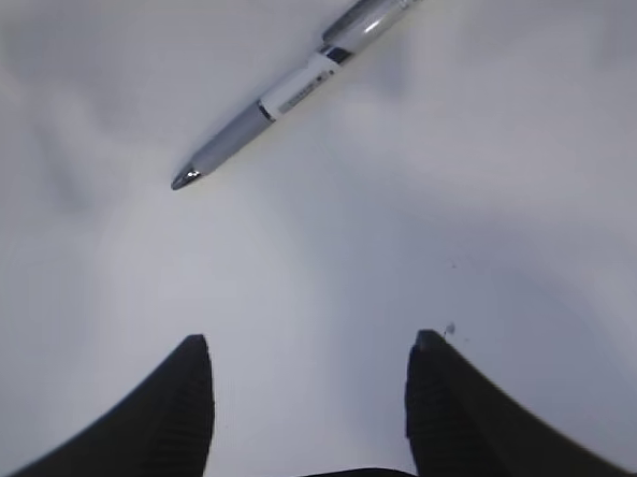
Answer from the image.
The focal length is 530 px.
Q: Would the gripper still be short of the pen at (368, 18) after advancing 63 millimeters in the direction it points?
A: yes
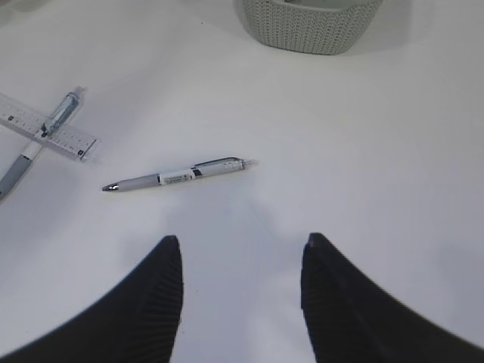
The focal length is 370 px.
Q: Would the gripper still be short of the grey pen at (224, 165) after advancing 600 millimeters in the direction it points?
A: no
